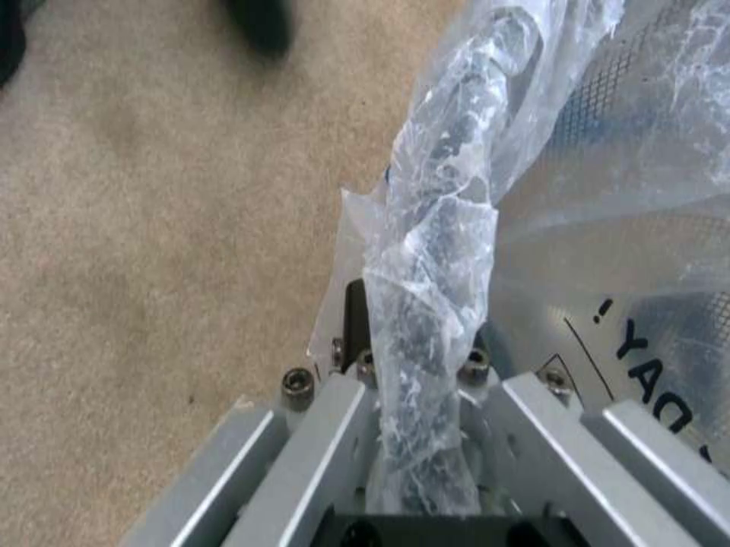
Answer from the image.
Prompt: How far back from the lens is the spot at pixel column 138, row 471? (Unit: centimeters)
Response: 31.2 cm.

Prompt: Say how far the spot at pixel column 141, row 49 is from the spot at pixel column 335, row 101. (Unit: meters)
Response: 0.245 m.

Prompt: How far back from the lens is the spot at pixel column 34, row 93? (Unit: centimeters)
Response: 41.0 cm.

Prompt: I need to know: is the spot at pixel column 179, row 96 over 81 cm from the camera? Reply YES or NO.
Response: NO.

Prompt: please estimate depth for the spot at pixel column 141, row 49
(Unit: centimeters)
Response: 45.9 cm.

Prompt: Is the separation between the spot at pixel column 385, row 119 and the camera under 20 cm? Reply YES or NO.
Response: NO.

